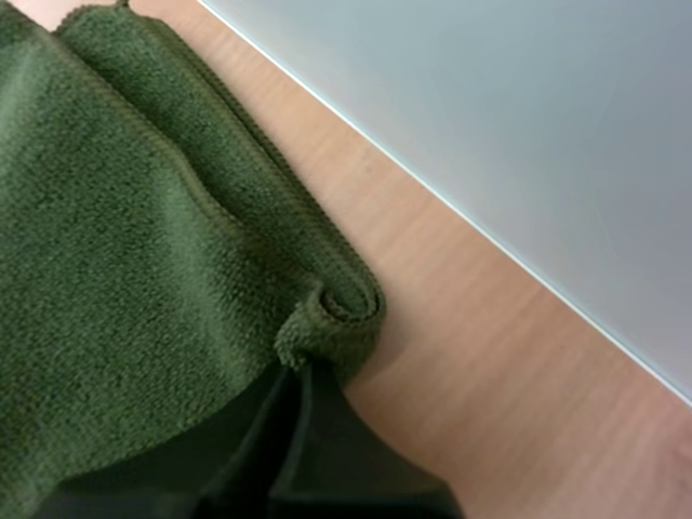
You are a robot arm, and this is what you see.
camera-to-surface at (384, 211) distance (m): 0.14
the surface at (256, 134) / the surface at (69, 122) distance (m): 0.07
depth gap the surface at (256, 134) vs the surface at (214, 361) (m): 0.02
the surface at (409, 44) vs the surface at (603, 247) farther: surface at (409, 44)
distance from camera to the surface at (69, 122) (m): 0.14
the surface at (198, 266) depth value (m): 0.13
